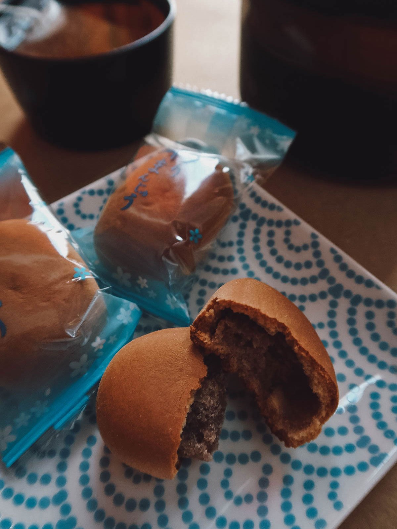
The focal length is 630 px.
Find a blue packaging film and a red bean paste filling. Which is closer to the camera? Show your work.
Blue packaging film: pixel (189, 150), depth ≈ 25.4 cm
Red bean paste filling: pixel (266, 367), depth ≈ 20.1 cm
Comparison: 20.1 < 25.4
Answer: red bean paste filling
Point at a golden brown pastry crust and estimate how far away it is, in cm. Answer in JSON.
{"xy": [293, 335], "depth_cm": 18.3}
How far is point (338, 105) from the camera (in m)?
0.23
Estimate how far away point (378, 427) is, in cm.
19.8
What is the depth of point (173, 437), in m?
0.18
